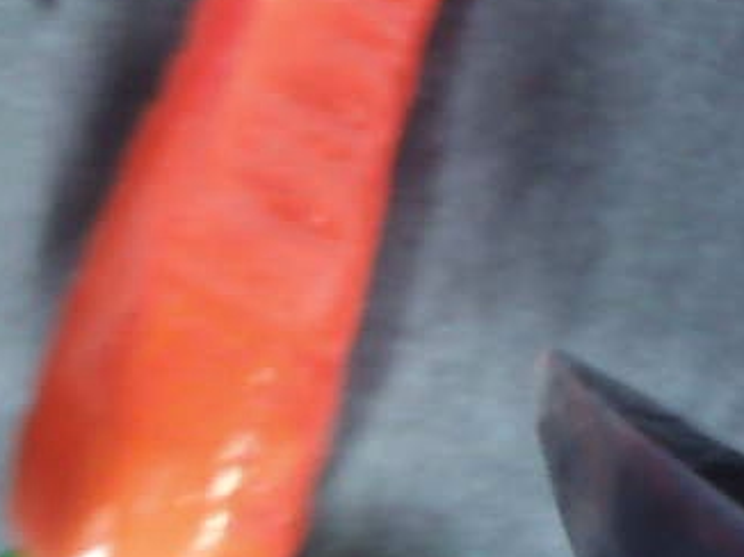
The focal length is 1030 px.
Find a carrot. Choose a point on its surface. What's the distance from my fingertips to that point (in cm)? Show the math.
Where the fingertips would meet: at (222, 380), depth ≈ 13.4 cm
Carrot: at (263, 188), depth ≈ 12.3 cm
Ahead = object depth - fingertip depth = 12.3 - 13.4 = -1.1 cm
Right of the fingertips ≈ 0.5 cm
Down from the fingertips ≈ -2.5 cm
Total distance = √(ahead² + right² + down²) = √((-1.1)² + 0.5² + (-2.5)²) = 2.8 cm
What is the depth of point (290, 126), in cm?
12.4
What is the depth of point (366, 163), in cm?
12.7
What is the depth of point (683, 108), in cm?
14.2
